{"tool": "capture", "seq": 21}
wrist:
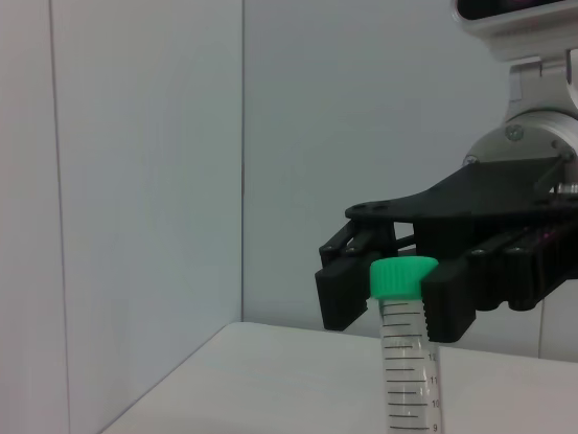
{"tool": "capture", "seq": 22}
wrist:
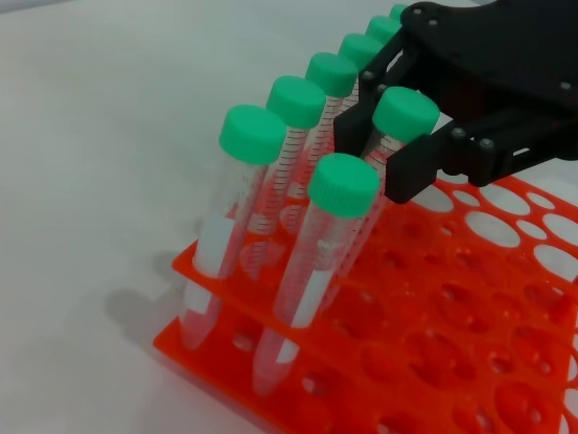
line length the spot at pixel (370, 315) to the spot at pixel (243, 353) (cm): 5.4
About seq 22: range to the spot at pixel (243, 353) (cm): 25.6
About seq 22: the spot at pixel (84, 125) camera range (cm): 38.0
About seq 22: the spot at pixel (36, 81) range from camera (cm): 40.1
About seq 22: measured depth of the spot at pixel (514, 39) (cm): 24.3
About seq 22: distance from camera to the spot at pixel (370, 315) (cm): 25.7
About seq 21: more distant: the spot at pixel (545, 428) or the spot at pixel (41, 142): spot at pixel (545, 428)
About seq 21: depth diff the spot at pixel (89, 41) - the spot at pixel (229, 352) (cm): -25.7
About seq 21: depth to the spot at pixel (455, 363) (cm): 76.9
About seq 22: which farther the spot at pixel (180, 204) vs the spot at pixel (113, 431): spot at pixel (180, 204)
